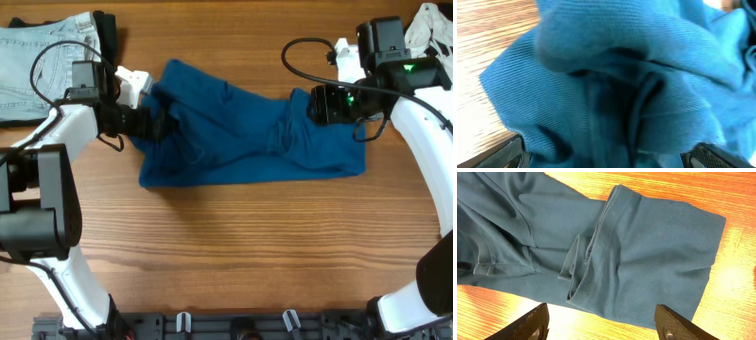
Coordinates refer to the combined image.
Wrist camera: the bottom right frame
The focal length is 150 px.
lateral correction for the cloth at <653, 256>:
Right
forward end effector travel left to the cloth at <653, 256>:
0.132 m
